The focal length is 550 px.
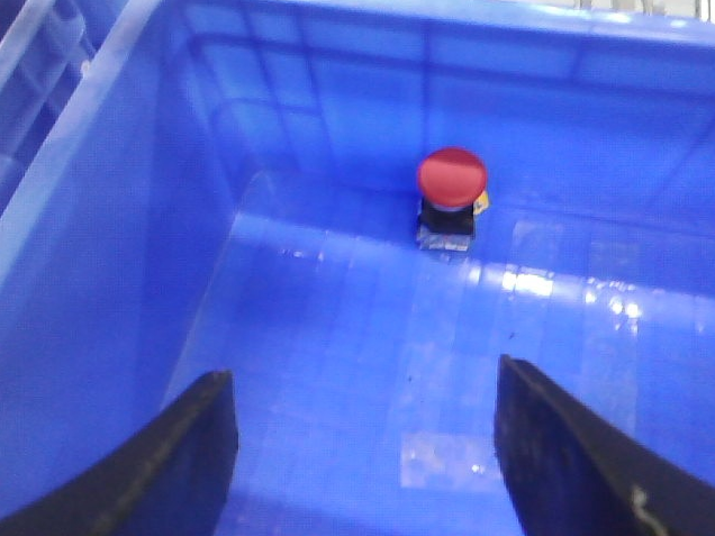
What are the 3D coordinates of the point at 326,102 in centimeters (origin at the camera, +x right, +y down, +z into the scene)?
(-1.8, -9.5, 31.3)

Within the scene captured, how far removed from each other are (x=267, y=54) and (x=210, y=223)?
0.387ft

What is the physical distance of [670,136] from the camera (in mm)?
272

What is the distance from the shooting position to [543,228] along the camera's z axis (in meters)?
0.36

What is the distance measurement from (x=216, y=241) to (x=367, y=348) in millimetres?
125

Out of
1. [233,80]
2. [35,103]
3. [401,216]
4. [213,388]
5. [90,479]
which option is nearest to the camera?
[90,479]

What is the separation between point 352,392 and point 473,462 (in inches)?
3.13

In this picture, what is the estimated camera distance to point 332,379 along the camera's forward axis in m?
0.34

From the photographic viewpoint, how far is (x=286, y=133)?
35.1cm

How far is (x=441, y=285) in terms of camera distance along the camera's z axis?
1.164 ft

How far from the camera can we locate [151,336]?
1.030 ft

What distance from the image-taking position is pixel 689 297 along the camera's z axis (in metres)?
0.34

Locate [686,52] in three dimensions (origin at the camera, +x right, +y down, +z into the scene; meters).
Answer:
(0.136, -0.089, 0.226)

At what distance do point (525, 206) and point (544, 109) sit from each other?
0.10 m

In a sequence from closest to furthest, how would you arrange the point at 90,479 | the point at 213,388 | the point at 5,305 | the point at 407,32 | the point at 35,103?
the point at 90,479, the point at 213,388, the point at 5,305, the point at 407,32, the point at 35,103

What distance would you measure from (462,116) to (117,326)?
21.0 centimetres

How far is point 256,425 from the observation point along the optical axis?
332 millimetres

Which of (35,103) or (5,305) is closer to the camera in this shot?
(5,305)

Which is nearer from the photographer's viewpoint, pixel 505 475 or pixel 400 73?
pixel 505 475

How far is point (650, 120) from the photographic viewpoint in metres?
0.27

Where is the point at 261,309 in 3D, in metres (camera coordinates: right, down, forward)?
(-0.063, 0.027, 0.361)

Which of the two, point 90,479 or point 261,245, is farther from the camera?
point 261,245

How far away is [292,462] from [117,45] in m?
0.24
